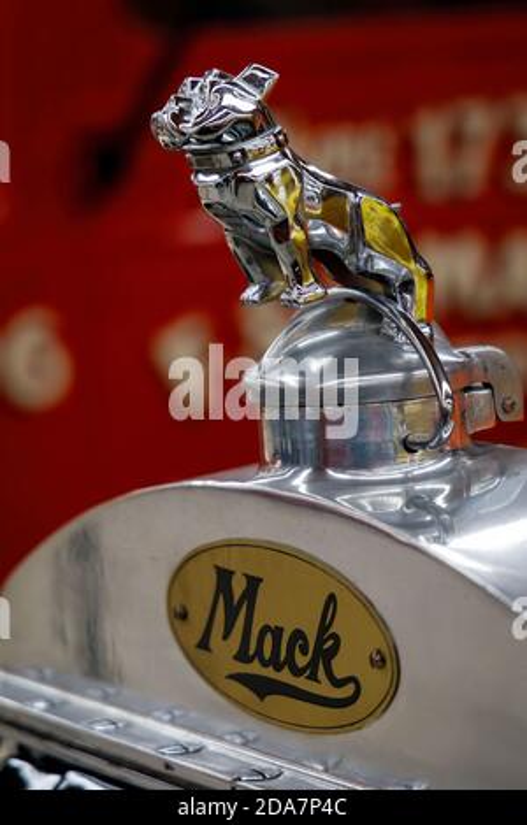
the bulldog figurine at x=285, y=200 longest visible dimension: 4.3 inches
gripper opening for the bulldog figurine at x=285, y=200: 1.5 inches
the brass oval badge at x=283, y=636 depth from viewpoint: 27.4 inches
